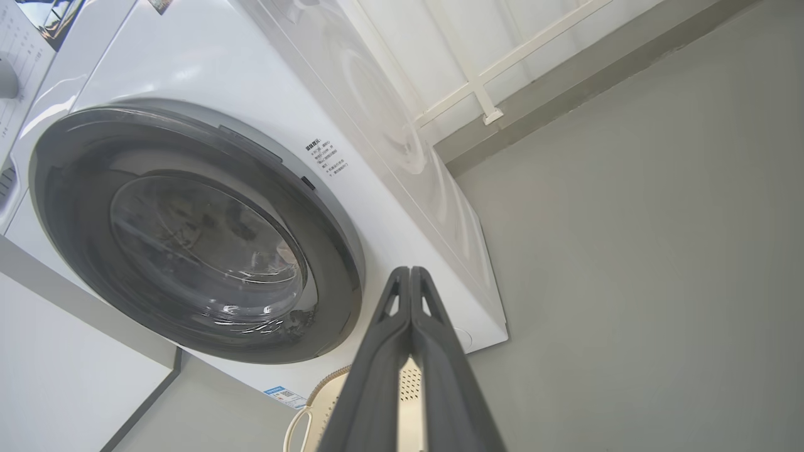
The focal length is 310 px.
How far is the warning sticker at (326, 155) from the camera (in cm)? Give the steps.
Physical size ≈ 4.6 cm
Edge pixels: (314, 140), (340, 172)
Size in pixels = √((340 - 314)² + (172 - 140)²) = 41 px
Distance from the camera = focal length · physical size / size in pixels = 310 · 4.6 / 41 = 34.8 cm
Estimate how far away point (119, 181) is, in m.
0.370
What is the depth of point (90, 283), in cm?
46.4
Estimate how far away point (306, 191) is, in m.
0.334
